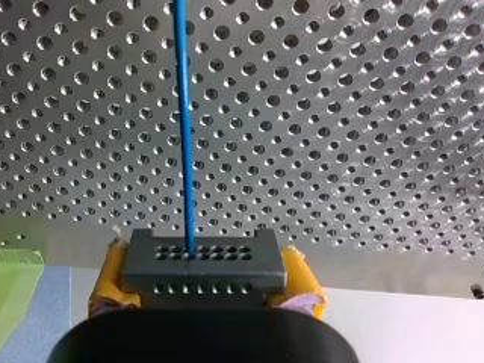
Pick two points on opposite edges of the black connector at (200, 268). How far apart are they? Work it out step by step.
Physical span ≈ 4.2 cm
Edges: (121, 268), (283, 268)
Span in pixels = 283 - 121 = 162 px
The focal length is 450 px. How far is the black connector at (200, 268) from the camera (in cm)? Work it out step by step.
Distance = focal length × physical span / span in pixels = 450 × 4.2 / 162 = 11.7 cm
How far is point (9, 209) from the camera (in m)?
0.37
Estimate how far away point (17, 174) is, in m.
0.34
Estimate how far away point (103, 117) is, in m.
0.30
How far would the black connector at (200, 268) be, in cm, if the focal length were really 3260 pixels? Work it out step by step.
Distance = focal length × physical span / span in pixels = 3260 × 4.2 / 162 = 84.5 cm
